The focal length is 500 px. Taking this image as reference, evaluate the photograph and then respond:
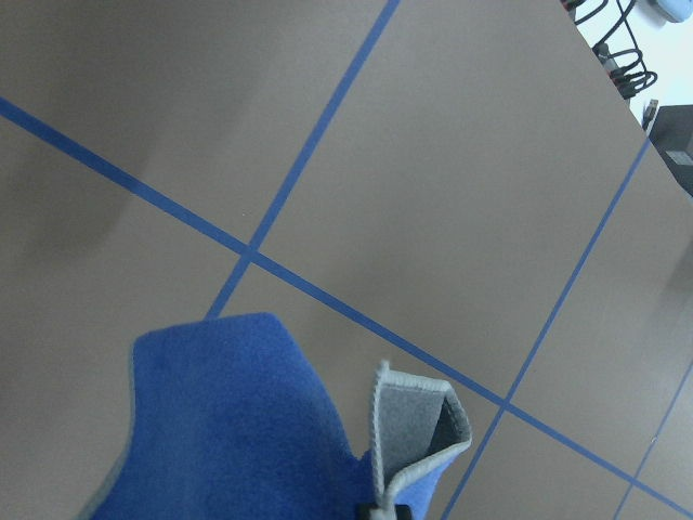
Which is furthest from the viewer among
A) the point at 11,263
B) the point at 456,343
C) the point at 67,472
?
the point at 456,343

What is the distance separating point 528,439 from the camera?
2.204ft

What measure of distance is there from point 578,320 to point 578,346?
0.039 metres

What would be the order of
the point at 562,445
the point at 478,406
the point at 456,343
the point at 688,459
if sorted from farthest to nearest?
the point at 688,459 > the point at 562,445 > the point at 478,406 > the point at 456,343

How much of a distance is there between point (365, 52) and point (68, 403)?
0.369 meters

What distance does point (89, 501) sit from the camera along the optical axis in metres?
0.395

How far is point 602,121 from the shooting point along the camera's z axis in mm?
613

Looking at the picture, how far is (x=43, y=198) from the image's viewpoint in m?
0.340

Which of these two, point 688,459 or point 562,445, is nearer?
point 562,445

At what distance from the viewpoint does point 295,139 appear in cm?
42.1

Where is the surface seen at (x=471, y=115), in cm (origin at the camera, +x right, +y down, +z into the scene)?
(12.6, -14.9, 51.0)

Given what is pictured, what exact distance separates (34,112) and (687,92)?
38.58 inches

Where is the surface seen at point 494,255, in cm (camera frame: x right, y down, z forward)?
(16.6, -0.9, 56.7)

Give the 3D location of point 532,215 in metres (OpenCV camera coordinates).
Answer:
(0.215, -0.055, 0.584)

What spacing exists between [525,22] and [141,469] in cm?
52.8

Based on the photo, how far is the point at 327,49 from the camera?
1.374 ft

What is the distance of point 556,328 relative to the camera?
652 millimetres

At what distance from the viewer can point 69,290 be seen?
0.359 meters

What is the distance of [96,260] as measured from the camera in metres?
0.364

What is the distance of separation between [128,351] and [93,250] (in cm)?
8.2

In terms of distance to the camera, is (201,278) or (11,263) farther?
(201,278)

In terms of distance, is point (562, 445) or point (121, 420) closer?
point (121, 420)

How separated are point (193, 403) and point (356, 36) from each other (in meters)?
0.342
